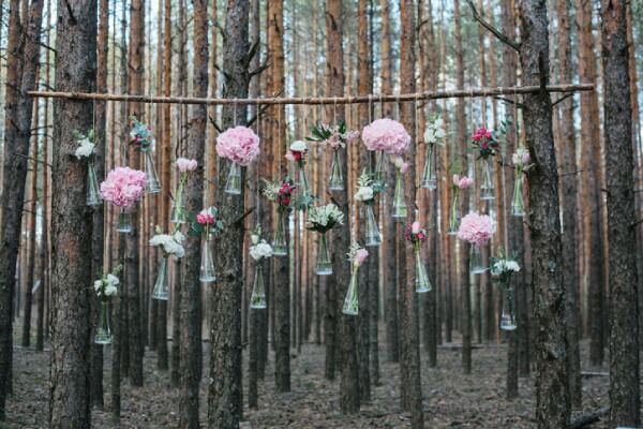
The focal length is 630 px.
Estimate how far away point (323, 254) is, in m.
4.707
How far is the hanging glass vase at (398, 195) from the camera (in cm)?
468.0
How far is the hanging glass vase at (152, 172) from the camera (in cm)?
468.0
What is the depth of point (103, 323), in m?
4.691
